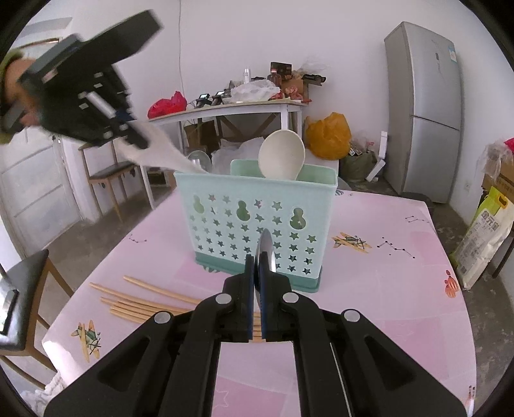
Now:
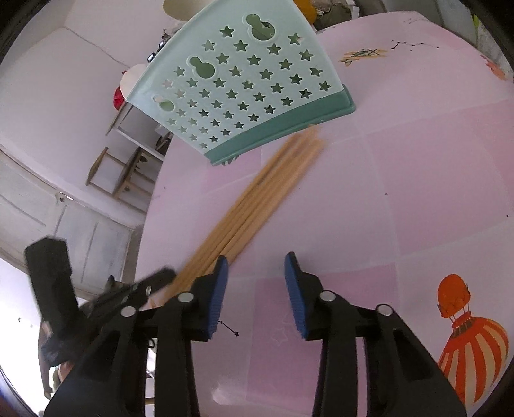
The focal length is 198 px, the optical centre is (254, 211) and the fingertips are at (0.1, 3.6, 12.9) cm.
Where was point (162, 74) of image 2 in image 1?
[214, 189]
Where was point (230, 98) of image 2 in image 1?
[242, 240]
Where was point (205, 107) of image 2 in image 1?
[222, 231]
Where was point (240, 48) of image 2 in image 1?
[275, 221]
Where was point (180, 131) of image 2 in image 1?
[192, 227]
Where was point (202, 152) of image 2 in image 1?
[195, 250]
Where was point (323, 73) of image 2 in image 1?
[312, 265]
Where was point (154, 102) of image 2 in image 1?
[192, 197]
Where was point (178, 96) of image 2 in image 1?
[211, 210]
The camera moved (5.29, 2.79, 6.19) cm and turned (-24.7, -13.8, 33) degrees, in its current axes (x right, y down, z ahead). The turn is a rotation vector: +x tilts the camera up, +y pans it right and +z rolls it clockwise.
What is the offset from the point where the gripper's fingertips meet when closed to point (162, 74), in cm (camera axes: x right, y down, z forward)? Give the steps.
Same point in image 1: (214, 189)
Lens distortion: too large to triangulate
Estimated depth ≈ 12.8 cm
Right of the camera ≈ -8.0 cm
Down from the camera ≈ -12.0 cm
Offset = (right, down, depth) − fingertips = (-8.0, -12.0, 12.8) − (0.1, 3.6, 12.9) = (-8.1, -15.6, -0.1) cm
Between the fingers? no
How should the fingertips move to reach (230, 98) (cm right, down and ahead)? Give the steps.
Same point in image 1: (242, 240)
Lens distortion: too large to triangulate
Estimated depth ≈ 15.6 cm
Right of the camera ≈ -2.2 cm
Down from the camera ≈ -10.1 cm
Offset = (right, down, depth) − fingertips = (-2.2, -10.1, 15.6) − (0.1, 3.6, 12.9) = (-2.3, -13.7, 2.7) cm
Between the fingers? no
